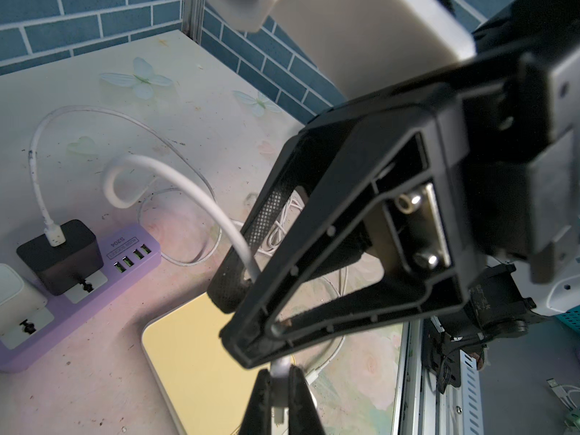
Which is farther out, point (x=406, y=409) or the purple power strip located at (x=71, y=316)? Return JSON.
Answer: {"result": "point (x=406, y=409)"}
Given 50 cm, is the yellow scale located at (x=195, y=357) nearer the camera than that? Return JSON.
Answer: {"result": true}
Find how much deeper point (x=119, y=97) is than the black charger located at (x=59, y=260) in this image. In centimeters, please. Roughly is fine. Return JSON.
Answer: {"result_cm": 22}
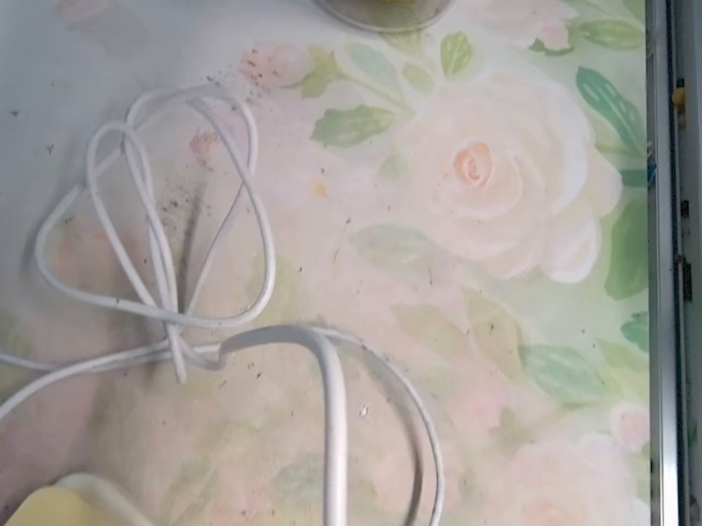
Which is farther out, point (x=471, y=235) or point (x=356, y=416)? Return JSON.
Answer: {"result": "point (x=471, y=235)"}
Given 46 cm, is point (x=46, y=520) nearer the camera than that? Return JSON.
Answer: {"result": true}
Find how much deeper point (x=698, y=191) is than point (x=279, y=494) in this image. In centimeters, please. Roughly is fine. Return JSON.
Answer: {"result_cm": 9}
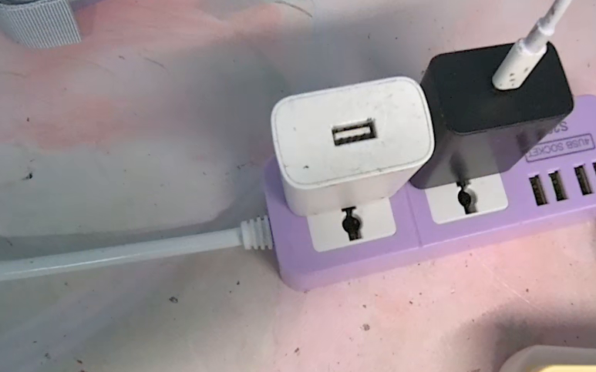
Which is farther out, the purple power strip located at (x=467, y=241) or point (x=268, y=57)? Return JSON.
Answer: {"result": "point (x=268, y=57)"}
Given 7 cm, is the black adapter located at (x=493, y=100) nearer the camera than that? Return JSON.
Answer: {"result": false}
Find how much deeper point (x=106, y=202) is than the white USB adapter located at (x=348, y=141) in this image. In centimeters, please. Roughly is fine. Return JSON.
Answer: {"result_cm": 8}
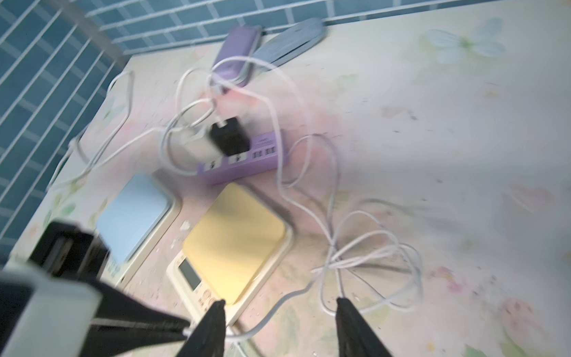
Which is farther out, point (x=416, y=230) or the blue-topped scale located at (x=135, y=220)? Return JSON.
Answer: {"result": "blue-topped scale located at (x=135, y=220)"}
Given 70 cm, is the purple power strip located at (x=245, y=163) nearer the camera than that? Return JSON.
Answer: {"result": true}
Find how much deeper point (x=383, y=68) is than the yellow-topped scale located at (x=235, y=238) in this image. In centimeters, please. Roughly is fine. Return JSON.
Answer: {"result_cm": 9}
